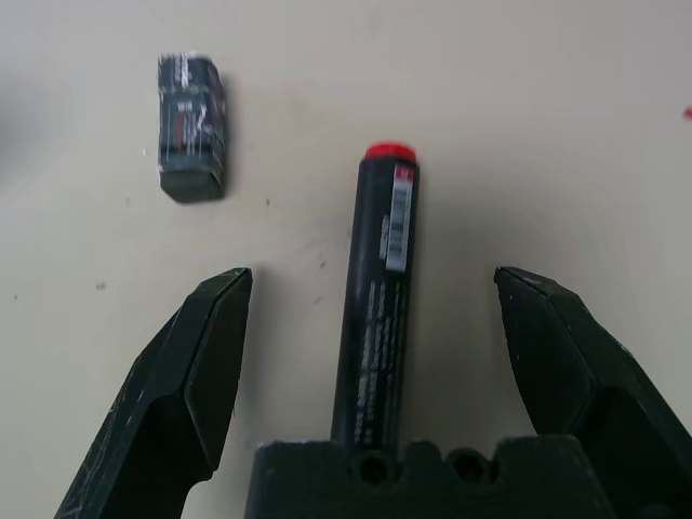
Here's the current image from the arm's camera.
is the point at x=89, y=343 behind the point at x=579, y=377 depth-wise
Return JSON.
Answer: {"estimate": true}
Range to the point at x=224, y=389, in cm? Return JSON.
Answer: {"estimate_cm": 9.9}
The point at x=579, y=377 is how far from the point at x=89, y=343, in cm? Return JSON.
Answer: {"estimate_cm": 13.3}
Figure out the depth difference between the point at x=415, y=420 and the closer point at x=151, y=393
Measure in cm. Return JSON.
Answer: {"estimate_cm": 5.0}
